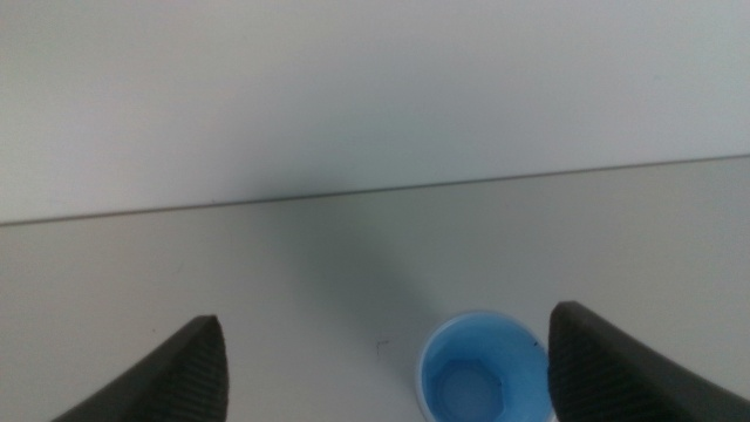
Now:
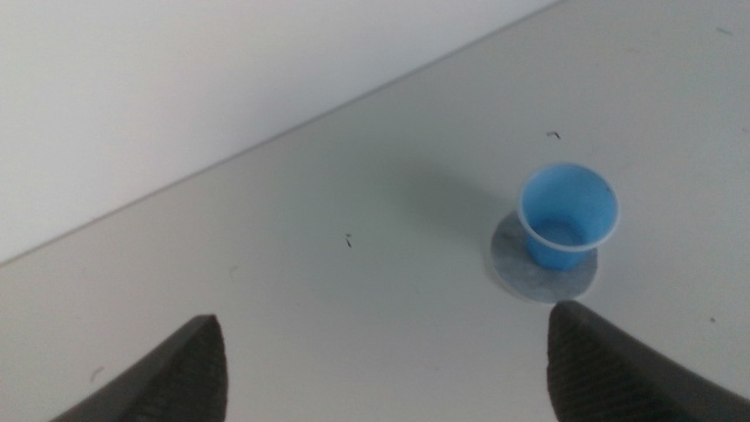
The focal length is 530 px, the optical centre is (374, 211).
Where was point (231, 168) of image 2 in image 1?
[431, 215]
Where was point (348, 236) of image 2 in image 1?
hidden
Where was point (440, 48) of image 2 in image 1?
[739, 148]
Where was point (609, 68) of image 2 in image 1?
out of view
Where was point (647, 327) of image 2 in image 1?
out of view
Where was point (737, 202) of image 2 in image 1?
out of view
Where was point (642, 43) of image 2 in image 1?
out of view
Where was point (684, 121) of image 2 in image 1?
out of view
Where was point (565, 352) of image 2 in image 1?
on the gripper
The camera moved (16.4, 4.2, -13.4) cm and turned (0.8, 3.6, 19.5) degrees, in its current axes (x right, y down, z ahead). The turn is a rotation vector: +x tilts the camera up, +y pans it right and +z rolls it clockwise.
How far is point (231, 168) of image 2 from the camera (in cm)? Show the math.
In image 1: (431, 215)
Lens distortion: small
Without the rotation = (431, 215) rotated by (-0.8, -3.6, -19.5) degrees = (397, 209)
Disparity in x = 397 - 231 = 166 px
Pixels from centre = 397 - 374 = 23 px
Depth = (focal length * move right - pixels from centre * move ahead) / disparity = (530 * 16.4 - 23 * (-13.4)) / 166 = (8692 - (-308.2)) / 166 = 9000.2 / 166 = 54.2 cm
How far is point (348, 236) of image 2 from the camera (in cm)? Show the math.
In image 1: hidden, so can't triangulate
Estimated depth: about 48.7 cm
